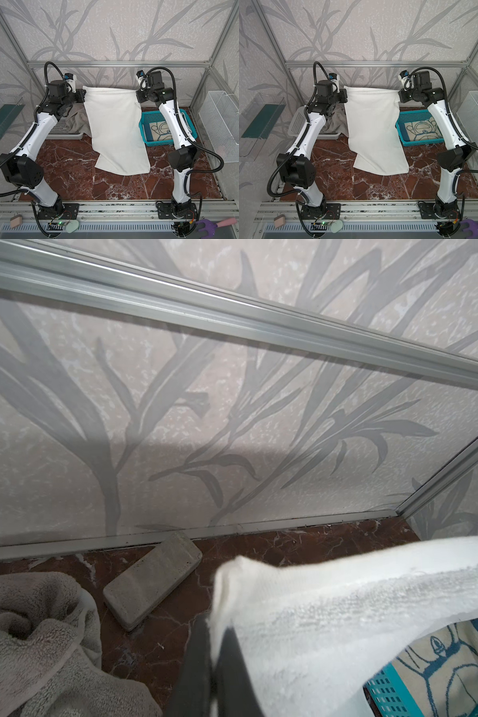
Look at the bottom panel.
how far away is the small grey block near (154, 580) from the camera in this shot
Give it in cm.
41.6 centimeters from the camera.
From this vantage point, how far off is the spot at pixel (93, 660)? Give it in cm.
The spot at pixel (93, 660) sits about 25.0 centimeters away.
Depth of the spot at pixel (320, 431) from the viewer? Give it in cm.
Maybe 48.7 centimeters.
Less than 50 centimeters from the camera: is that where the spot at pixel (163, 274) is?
Yep
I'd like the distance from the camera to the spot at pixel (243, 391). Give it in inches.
That's 14.6 inches.
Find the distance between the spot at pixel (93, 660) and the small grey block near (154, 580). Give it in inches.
Approximately 6.5 inches.
